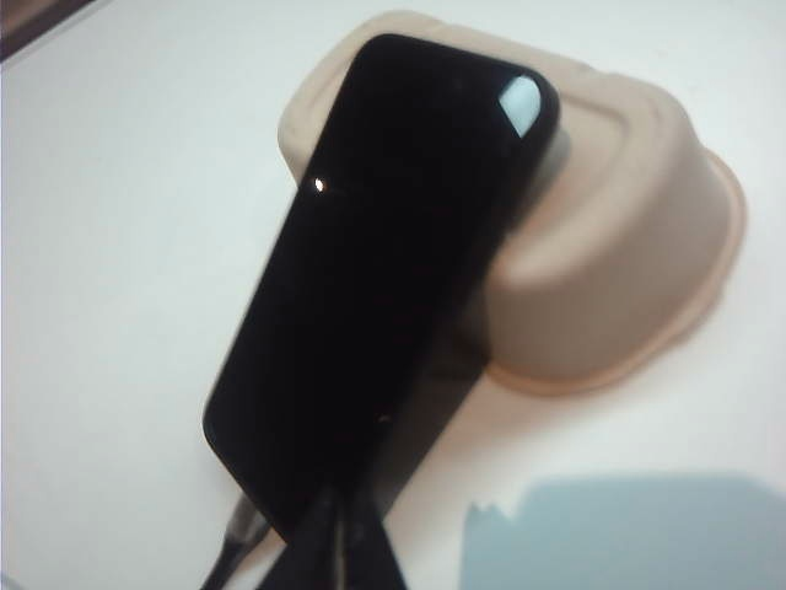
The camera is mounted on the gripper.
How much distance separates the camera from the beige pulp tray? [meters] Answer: 0.156
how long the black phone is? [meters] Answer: 0.159
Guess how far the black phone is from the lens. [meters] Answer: 0.163
